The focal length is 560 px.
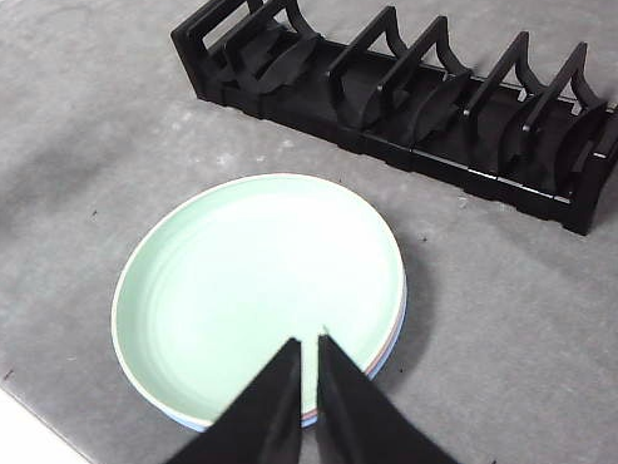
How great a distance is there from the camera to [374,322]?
379 millimetres

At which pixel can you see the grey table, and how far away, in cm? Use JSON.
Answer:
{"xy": [548, 322], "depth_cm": 37.0}

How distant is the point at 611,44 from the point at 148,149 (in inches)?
17.70

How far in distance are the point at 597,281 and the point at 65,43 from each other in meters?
0.676

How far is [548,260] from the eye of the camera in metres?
0.398

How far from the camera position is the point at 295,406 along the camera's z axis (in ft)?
0.331

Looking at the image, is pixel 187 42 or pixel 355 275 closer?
pixel 355 275

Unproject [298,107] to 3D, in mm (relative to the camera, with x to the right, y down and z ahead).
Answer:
(-9, -117, 528)

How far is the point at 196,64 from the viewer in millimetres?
561

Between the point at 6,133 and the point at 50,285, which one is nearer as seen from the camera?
the point at 50,285

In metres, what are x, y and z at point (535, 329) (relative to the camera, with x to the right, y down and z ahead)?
(0.147, 0.063, 0.369)

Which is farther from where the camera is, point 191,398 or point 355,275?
point 355,275

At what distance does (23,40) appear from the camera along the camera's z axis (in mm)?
759

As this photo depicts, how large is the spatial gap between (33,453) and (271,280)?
19.8cm

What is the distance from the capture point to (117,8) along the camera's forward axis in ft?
2.503

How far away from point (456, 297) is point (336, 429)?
1.046 feet

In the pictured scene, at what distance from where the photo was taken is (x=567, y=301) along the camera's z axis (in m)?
0.377

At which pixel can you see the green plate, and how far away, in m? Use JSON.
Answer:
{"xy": [260, 296], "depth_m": 0.419}

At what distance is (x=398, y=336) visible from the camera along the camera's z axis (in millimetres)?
385
